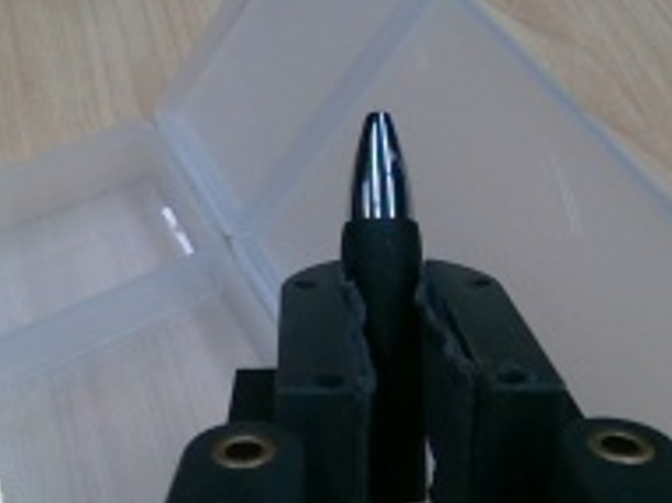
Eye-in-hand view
### Of the two, the black pen at [381, 181] and the spot at [445, 357], which one is farther back?
the black pen at [381, 181]

### Between the spot at [409, 283] and the spot at [589, 93], which is nearer the lens?
the spot at [409, 283]

### Compute the depth of the spot at [406, 392] in camera coordinates. Roughly is fine.
~10 cm

### So how far away from us is the spot at [121, 300] in this picture? Roughly is fine.
~17 cm

### Tell me the distance between the spot at [153, 371] and the black pen at [381, 181]. Roughly is fine.
~9 cm

### How far back from the lens is the spot at [153, 371]? Roughly is fine.
~17 cm

### Give the depth of the spot at [89, 33] relative to the camera. Roughly is fine.
~23 cm

### How far off is the spot at [121, 300] from the spot at [89, 33]? Roughly is fine.
~10 cm

